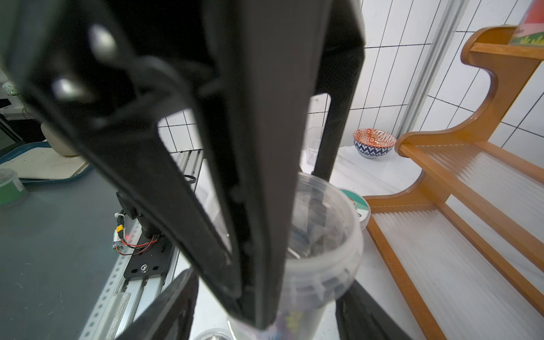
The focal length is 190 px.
<question>Where along the depth axis is pixel (471, 276), counting from the camera?
[A] 30.7 cm
[B] 59.1 cm</question>
<answer>[A]</answer>
<question>please estimate depth for pixel (83, 170)
[A] 55.3 cm
[B] 111.9 cm</question>
<answer>[A]</answer>
<question>Give me the depth of pixel (48, 190).
[A] 241.3 cm
[B] 110.3 cm
[C] 50.4 cm</question>
<answer>[C]</answer>
<question>Give the depth of pixel (387, 269) relative to the camera.
[A] 32.1 cm
[B] 52.6 cm</question>
<answer>[A]</answer>
